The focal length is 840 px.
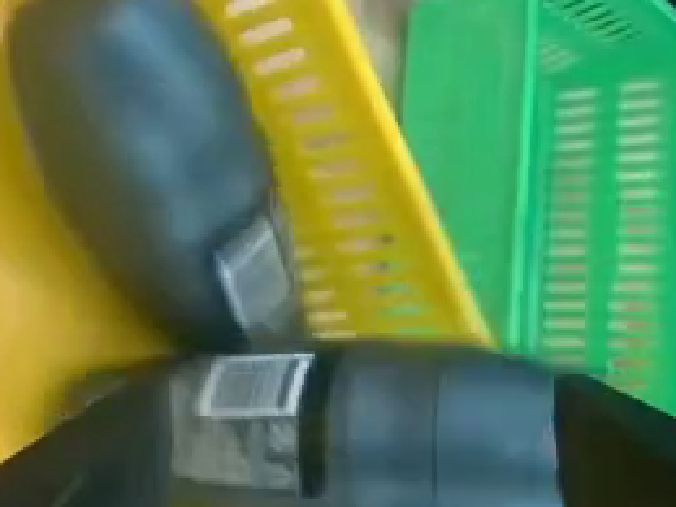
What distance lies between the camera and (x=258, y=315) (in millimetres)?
188

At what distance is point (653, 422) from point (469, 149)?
0.545 ft

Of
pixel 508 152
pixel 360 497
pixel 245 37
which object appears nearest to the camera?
pixel 360 497

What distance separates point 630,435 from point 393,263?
0.399 ft

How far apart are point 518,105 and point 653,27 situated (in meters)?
0.102

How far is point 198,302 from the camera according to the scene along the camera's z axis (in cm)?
18.2

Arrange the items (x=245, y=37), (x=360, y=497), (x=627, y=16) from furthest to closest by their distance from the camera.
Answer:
(x=627, y=16), (x=245, y=37), (x=360, y=497)

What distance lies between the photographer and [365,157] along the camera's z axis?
0.194 m

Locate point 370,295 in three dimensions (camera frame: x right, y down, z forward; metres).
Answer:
(0.008, 0.011, 0.214)

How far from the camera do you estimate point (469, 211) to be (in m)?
0.247

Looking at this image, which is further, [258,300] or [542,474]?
[258,300]

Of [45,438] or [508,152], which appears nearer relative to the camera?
[45,438]

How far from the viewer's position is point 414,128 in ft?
0.886

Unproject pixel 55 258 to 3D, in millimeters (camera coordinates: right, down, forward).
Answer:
(-64, 1, 189)

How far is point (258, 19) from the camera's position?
0.597ft

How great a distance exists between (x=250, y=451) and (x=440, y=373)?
4.3 cm

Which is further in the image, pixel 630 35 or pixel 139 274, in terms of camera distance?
pixel 630 35

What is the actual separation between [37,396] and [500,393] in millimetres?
101

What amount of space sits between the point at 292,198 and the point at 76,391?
6.8 cm

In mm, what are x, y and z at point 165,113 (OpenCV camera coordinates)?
(-34, -28, 165)

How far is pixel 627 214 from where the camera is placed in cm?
32.1

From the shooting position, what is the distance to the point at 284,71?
0.187m

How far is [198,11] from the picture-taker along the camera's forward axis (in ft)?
0.579
